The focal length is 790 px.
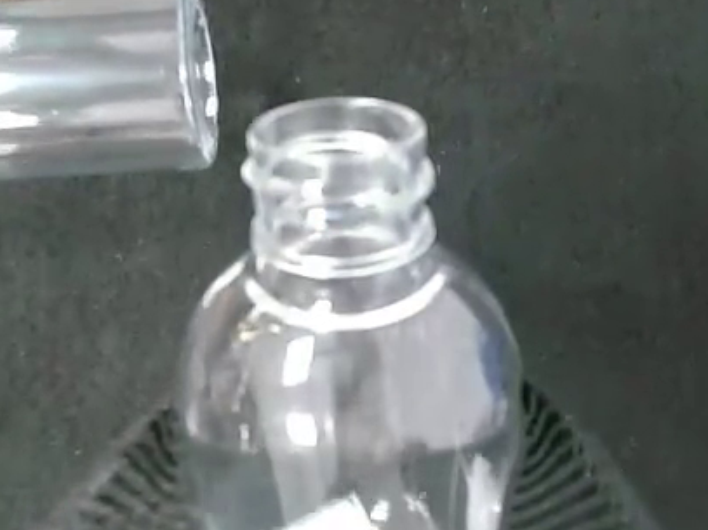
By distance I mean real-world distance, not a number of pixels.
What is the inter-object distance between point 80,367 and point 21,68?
0.234ft

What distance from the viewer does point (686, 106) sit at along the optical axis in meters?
0.20

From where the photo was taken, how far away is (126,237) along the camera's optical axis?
0.19m

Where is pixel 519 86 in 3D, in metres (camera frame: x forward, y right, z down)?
(0.202, 0.042, -0.046)

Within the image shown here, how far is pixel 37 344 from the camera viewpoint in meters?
0.19

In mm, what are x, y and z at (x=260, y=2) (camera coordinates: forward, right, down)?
(201, -23, -66)

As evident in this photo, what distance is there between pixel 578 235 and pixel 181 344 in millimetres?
102

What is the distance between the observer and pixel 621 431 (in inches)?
7.65

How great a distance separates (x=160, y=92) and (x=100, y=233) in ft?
0.16

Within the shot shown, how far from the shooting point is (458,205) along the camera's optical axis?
0.652ft

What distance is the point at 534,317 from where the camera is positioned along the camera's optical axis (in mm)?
197

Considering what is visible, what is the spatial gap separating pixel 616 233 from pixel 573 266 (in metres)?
0.01

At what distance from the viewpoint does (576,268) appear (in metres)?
0.20

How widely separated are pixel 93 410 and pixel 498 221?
0.357 ft

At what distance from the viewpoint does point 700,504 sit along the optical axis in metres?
0.19

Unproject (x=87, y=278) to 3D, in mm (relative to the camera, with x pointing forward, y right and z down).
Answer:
(193, -64, 3)

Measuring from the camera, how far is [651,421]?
0.20m

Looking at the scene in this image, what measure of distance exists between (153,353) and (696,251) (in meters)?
0.14
